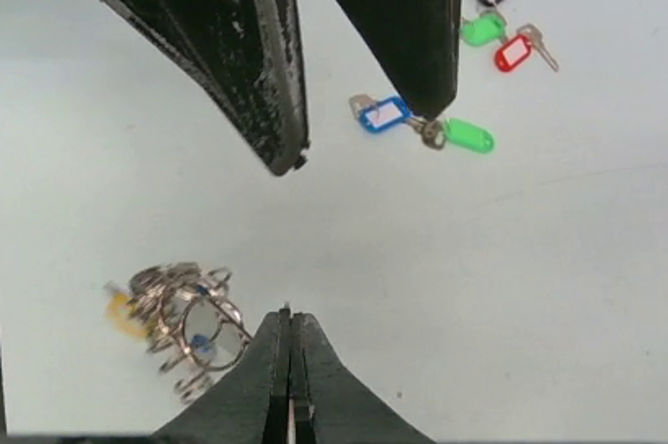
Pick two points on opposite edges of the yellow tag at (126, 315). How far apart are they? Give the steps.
True size ≈ 3.2 cm
Edges: (111, 301), (146, 335)
Size in the image = sqrt((146 - 111)^2 + (335 - 301)^2) = 49 px
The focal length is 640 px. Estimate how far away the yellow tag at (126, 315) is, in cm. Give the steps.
Distance from the camera = focal length * true size / size in the image = 640 * 3.2 / 49 = 41.8 cm
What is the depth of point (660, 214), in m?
0.558
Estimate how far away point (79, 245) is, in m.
0.417
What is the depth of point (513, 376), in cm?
46.7
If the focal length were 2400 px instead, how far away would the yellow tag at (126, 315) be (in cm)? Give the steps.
Distance from the camera = focal length * true size / size in the image = 2400 * 3.2 / 49 = 156.7 cm
